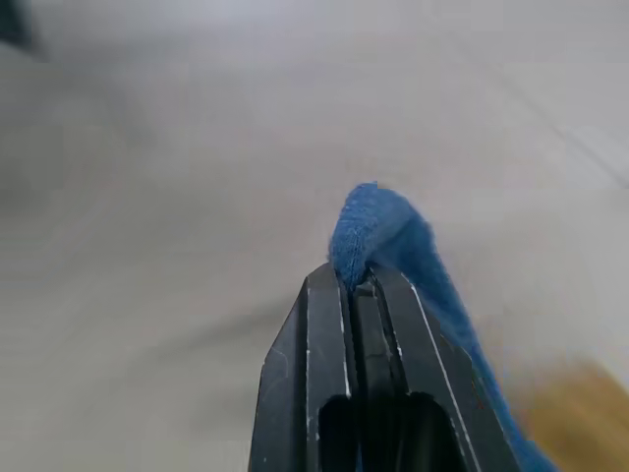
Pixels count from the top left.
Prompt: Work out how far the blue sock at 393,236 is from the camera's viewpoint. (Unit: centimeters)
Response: 10.8 centimeters

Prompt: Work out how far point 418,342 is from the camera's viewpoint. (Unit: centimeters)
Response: 6.4 centimeters

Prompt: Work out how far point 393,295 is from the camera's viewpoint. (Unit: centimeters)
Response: 7.3 centimeters

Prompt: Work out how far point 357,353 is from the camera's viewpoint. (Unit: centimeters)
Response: 6.5 centimeters

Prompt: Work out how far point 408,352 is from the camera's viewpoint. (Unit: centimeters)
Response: 6.2 centimeters

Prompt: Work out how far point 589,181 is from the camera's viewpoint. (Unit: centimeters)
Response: 22.3 centimeters

